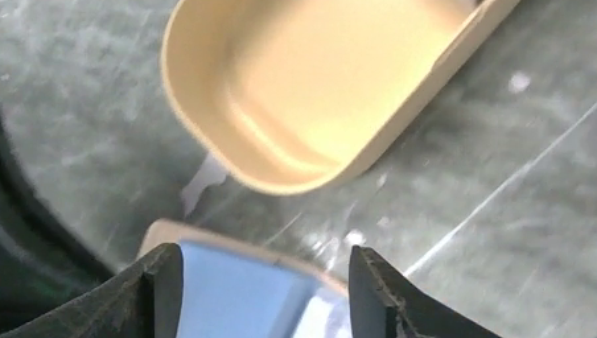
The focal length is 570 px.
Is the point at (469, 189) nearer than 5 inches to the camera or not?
No
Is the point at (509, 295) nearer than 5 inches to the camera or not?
No
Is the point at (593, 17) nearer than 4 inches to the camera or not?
No
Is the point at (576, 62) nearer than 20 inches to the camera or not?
Yes
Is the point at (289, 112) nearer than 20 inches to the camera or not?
Yes
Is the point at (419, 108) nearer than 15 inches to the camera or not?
Yes
